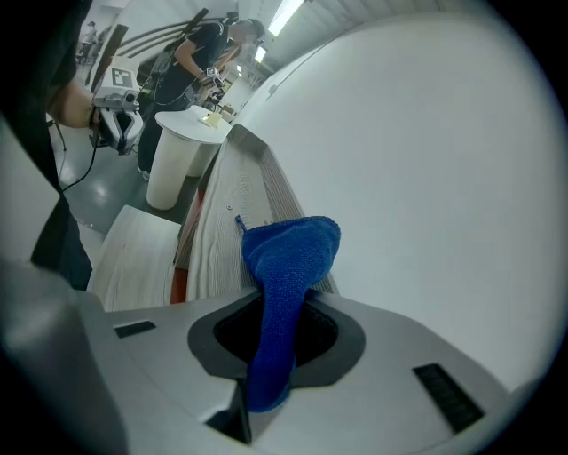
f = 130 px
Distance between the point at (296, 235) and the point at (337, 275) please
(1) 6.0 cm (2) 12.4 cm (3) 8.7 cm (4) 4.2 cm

3

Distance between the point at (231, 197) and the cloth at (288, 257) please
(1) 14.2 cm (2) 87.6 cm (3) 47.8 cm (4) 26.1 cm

1

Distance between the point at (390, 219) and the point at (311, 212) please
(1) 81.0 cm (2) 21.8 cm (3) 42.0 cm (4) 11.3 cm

4

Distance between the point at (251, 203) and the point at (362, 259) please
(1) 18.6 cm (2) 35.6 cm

1

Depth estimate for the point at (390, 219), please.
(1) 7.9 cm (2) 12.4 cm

2

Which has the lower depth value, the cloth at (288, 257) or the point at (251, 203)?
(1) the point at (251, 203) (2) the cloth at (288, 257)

2

